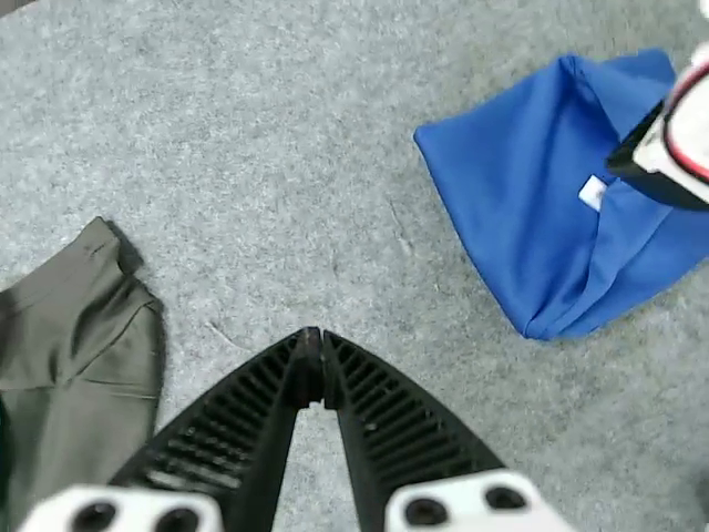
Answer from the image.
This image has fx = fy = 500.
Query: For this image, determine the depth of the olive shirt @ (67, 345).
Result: 328 millimetres
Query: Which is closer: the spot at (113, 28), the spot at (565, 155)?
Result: the spot at (565, 155)
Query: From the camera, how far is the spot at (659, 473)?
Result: 283 millimetres
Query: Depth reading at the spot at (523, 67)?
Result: 332 millimetres
